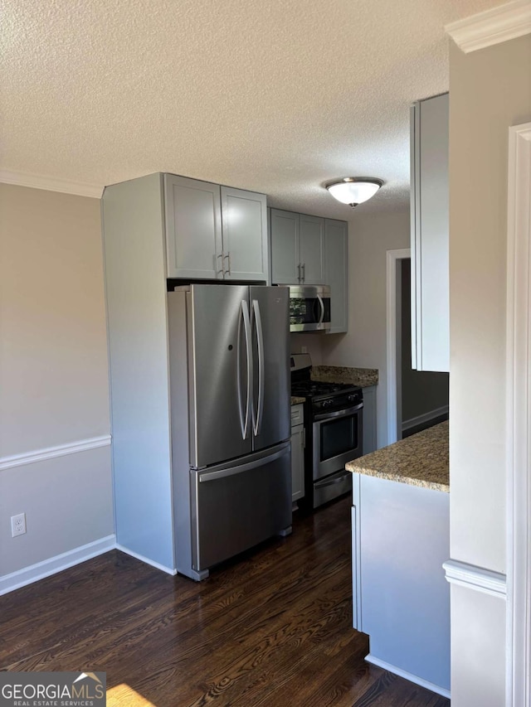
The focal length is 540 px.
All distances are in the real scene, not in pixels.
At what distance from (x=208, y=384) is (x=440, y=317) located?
1531 mm

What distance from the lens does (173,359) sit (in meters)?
3.17

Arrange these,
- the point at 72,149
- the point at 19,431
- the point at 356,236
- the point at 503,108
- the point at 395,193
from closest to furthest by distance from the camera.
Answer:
the point at 503,108 < the point at 72,149 < the point at 19,431 < the point at 395,193 < the point at 356,236

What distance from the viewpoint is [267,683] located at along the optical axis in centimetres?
231

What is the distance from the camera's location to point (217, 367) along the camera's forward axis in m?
3.17

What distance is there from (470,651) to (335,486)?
2677 millimetres

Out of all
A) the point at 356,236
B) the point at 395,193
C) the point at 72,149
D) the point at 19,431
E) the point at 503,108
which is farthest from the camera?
the point at 356,236

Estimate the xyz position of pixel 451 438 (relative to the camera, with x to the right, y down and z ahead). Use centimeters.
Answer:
(61, 28, 175)

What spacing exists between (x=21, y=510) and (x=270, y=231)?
2581mm

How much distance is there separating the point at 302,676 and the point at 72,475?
6.13ft

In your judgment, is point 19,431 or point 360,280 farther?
point 360,280

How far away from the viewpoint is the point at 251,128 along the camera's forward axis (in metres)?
2.36

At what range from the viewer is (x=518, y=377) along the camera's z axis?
1.57 meters

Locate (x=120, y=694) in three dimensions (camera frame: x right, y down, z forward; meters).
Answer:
(-0.61, 1.43, 2.25)

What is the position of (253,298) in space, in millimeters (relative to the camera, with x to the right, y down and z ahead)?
(-75, -341, 3346)

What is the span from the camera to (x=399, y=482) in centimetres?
220

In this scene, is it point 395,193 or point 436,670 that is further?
point 395,193

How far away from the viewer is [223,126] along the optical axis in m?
2.32

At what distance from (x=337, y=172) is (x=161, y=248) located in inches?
44.5

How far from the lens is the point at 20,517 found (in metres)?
3.16

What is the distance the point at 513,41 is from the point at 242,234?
223 cm

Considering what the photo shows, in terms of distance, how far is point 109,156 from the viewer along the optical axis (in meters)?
2.73

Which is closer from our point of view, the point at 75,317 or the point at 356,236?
the point at 75,317
